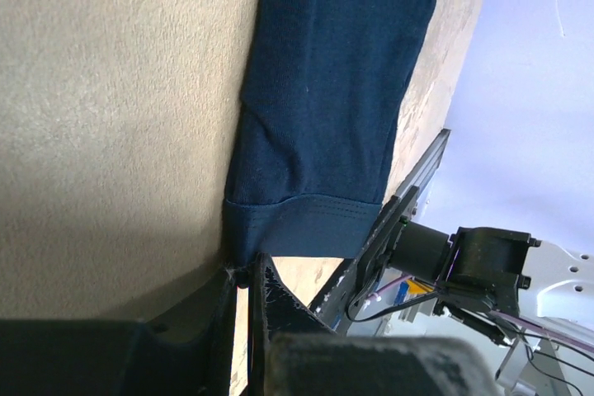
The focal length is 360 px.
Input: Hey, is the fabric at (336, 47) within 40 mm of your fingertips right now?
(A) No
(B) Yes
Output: A
